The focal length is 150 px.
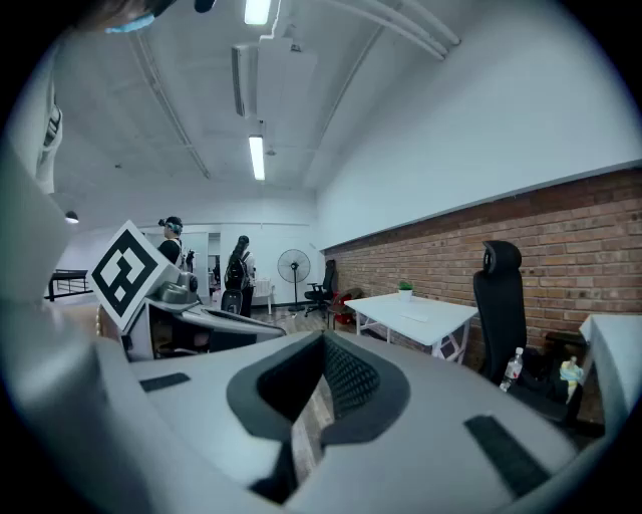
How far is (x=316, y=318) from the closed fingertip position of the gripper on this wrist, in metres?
3.10

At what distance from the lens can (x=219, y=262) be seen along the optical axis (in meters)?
3.50

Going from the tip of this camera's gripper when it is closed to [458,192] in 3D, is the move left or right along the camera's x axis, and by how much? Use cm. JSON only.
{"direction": "right", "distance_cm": 96.5}

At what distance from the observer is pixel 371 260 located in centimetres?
209.8

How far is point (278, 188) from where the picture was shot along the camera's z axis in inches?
155.06

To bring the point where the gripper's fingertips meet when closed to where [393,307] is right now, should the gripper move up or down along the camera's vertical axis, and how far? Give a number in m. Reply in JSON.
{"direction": "down", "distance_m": 0.309}

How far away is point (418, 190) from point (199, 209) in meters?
4.70

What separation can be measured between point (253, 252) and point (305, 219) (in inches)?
64.93

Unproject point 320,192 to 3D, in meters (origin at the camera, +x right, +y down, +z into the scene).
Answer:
(-0.073, -1.693, 3.831)

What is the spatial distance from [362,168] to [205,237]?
13.178ft

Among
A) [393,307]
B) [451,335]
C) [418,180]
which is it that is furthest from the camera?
[418,180]

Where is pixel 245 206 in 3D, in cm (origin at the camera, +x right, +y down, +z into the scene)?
(-206.5, -132.4, 365.7)

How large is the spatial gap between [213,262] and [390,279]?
4.07 meters

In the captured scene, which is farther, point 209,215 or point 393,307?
point 209,215

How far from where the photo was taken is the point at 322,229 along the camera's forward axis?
372.0cm

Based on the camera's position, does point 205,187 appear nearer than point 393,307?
No

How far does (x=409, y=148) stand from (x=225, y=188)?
14.062 feet

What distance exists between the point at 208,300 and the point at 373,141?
4865mm

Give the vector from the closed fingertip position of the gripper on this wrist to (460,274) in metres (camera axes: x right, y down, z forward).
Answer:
(1.073, 0.089, 0.827)

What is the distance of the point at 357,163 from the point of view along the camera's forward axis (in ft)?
6.81

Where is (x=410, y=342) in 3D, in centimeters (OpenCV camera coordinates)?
(95.3, 94.4, 138.8)

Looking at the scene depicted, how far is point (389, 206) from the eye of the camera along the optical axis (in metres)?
1.52

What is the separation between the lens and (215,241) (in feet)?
11.44

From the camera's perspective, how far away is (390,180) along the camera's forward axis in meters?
1.47

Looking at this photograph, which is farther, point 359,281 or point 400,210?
point 359,281

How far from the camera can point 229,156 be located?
9.001 feet

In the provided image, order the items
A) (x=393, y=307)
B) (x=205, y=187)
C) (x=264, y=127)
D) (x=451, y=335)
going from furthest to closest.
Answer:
1. (x=205, y=187)
2. (x=264, y=127)
3. (x=393, y=307)
4. (x=451, y=335)
